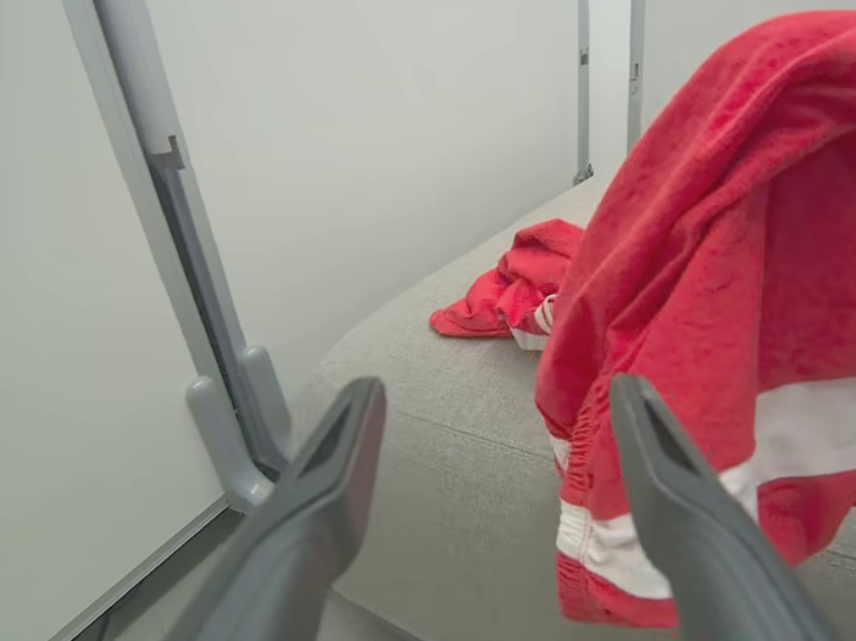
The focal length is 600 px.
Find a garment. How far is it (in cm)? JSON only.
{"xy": [755, 291], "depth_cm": 18.6}
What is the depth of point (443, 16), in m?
0.963
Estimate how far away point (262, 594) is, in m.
0.068
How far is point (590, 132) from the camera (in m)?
1.511
